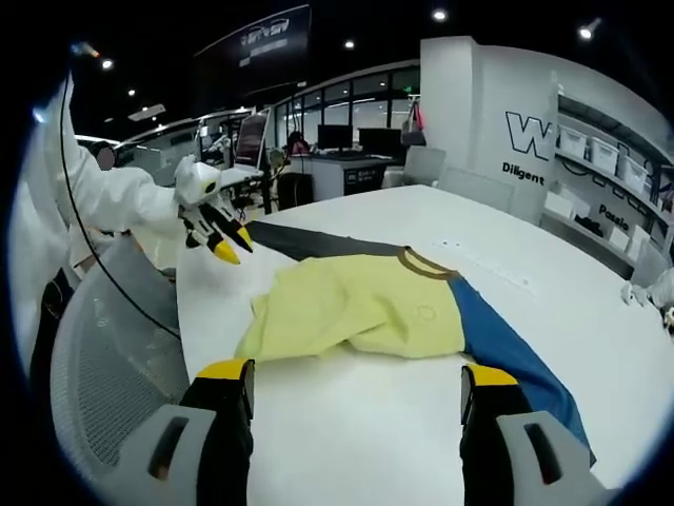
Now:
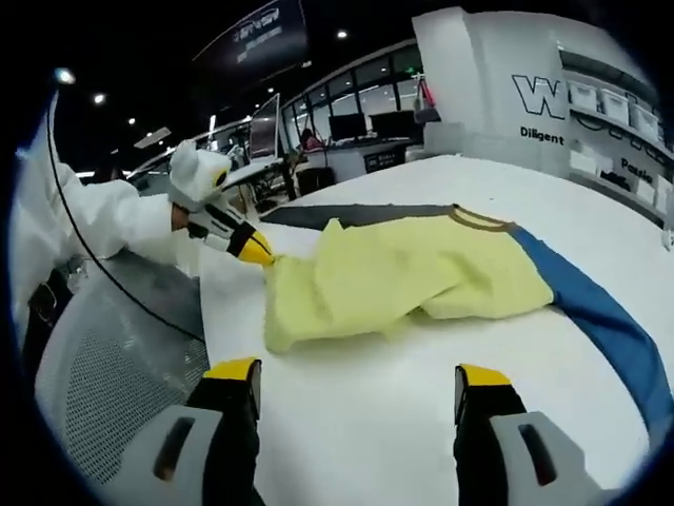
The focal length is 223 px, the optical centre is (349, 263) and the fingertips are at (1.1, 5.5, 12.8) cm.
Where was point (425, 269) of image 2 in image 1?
[359, 308]
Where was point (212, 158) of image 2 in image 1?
[204, 172]
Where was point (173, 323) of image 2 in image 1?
[142, 308]
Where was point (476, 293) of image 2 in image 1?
[395, 336]
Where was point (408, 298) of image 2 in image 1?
[338, 332]
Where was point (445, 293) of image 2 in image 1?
[371, 331]
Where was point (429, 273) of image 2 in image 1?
[361, 312]
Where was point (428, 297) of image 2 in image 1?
[355, 333]
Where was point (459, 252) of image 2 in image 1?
[389, 298]
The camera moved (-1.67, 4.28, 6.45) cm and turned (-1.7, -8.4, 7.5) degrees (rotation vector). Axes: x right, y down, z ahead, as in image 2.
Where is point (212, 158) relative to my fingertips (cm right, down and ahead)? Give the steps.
Match in image 1: (204, 172)
Lens distortion: too large to triangulate
Estimated depth ≈ 21.0 cm
Right of the camera ≈ -16.6 cm
Down from the camera ≈ -12.7 cm
Offset = (right, down, depth) - fingertips = (-16.6, -12.7, 21.0) - (1.1, 5.5, 12.8) = (-17.7, -18.2, 8.2) cm
If I closed now, would that point be between the fingertips? no
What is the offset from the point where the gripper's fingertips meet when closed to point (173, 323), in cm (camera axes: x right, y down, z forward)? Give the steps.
Match in image 1: (142, 308)
Lens distortion: too large to triangulate
Estimated depth ≈ 22.2 cm
Right of the camera ≈ -23.7 cm
Down from the camera ≈ 8.0 cm
Offset = (right, down, depth) - fingertips = (-23.7, 8.0, 22.2) - (1.1, 5.5, 12.8) = (-24.8, 2.5, 9.4) cm
If I closed now, would that point be between the fingertips? no
